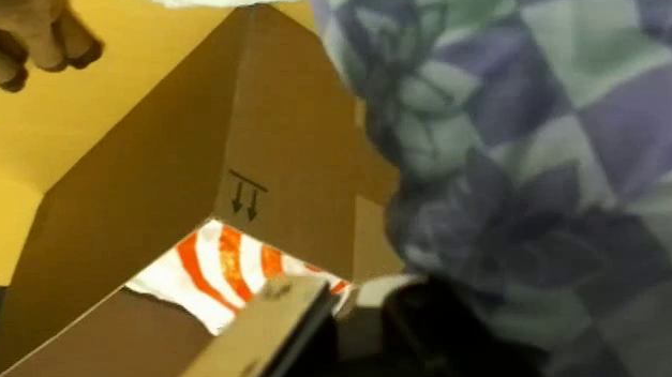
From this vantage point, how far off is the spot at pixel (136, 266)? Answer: 68.6 centimetres
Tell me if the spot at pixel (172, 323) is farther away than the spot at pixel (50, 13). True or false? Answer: True
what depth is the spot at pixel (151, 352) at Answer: 91.8 centimetres
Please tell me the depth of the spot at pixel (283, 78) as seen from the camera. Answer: 72.5 centimetres
